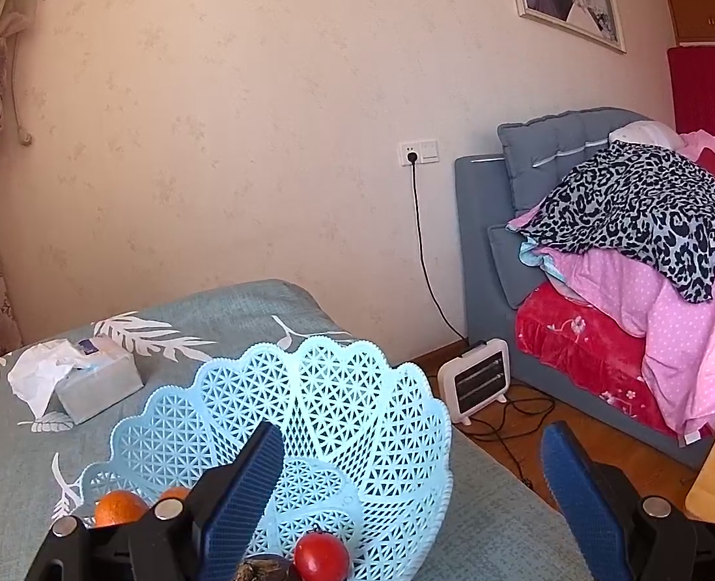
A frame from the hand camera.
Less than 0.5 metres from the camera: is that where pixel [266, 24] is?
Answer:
nope
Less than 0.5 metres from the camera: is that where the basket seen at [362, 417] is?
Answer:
yep
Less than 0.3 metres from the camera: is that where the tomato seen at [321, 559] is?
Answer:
yep
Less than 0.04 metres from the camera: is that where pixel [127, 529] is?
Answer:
nope
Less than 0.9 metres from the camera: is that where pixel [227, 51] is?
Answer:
nope
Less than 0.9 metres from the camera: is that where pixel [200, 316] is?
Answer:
yep
